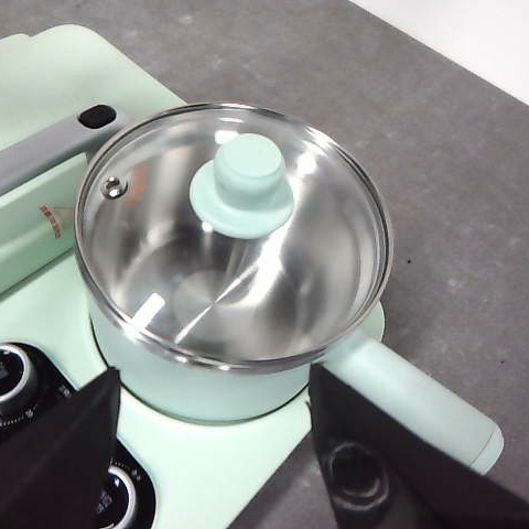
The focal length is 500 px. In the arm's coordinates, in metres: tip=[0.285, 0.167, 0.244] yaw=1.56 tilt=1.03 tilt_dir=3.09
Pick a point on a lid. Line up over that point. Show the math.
Lid: pixel (233, 220)
Going straight down, the gripper lands at: (188, 520)
Error right in the picture ≈ 0.011 m
Error up in the picture ≈ 0.099 m
Picture right, in the arm's axes = (cos(yaw), sin(yaw)) = (cos(1.56), sin(1.56)) = (0.011, 1.000)
Picture up, in the arm's axes = (-sin(yaw), cos(yaw)) = (-1.000, 0.011)
Move = error right × picture right + error up × picture up = 0.011 × (0.011, 1.000) + 0.099 × (-1.000, 0.011) = (-0.099, 0.012) m
Goal = tip + move = (0.285, 0.167) + (-0.099, 0.012) = (0.186, 0.179) m
Distance to move = √((-0.099)² + 0.012²) = 0.100 m
Already lined up (within 0.02 m)? 0.100 ≥ 0.02, so no
